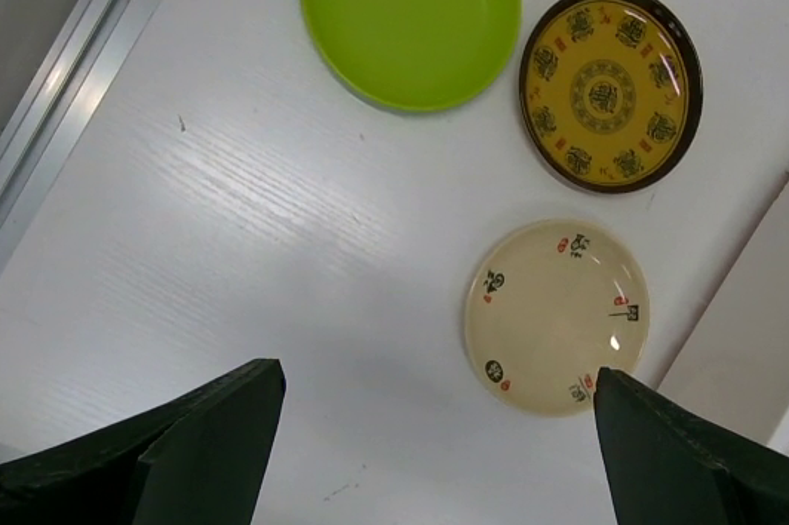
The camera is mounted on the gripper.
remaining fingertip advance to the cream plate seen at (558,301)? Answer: 21.2 centimeters
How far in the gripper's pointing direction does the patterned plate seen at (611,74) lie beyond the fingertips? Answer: 33.8 centimeters
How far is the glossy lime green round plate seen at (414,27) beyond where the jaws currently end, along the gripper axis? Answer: 32.4 centimeters
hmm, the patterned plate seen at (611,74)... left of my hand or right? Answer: right
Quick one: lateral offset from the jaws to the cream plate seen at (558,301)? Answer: right: 8.2 centimeters
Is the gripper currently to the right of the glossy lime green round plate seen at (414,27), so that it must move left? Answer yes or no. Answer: yes
